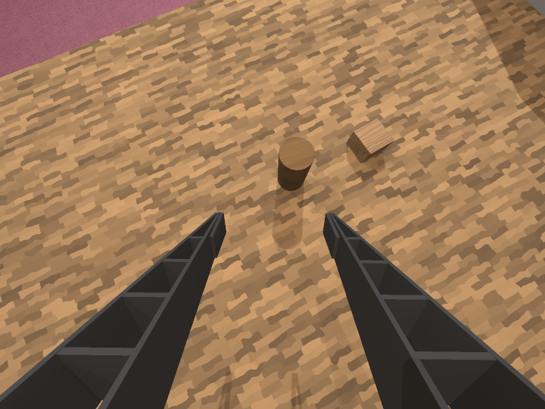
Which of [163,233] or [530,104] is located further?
[530,104]

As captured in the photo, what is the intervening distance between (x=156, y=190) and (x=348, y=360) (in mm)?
351

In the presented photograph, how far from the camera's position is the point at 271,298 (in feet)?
0.861

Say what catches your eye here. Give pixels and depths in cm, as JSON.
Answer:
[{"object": "cylinder", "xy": [294, 162], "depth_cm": 21.7}, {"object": "block", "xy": [369, 140], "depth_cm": 27.7}]

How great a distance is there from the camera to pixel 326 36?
355 mm

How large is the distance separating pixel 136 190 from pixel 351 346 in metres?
0.369

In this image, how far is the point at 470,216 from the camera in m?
0.283

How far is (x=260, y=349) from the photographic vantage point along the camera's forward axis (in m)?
0.249

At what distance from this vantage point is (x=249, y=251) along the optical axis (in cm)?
27.5

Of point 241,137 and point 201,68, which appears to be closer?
point 241,137

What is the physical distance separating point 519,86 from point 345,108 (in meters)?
0.298

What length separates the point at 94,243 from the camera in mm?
280

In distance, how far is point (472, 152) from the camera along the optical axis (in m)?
0.305

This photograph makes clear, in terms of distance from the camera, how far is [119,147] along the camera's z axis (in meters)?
0.312

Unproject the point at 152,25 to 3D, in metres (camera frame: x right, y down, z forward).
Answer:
(-0.223, -0.333, 0.364)

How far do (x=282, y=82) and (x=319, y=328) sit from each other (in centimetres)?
37.9

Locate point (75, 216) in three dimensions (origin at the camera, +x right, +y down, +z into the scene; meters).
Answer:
(-0.290, 0.017, 0.288)

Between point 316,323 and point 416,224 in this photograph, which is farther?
point 416,224
